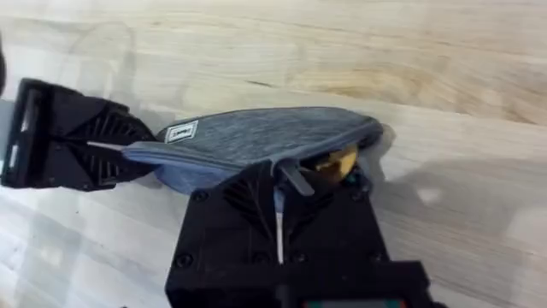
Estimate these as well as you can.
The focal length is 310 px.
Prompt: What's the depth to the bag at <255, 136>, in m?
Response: Approx. 0.251 m

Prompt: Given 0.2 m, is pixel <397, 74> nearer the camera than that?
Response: No

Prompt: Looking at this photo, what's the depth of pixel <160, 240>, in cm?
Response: Approx. 35.2 cm

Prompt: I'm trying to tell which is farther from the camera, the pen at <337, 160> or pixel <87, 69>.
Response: Pixel <87, 69>

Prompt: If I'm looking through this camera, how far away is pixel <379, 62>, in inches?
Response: Approx. 11.1 in

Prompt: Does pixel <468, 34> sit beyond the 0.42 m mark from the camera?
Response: No

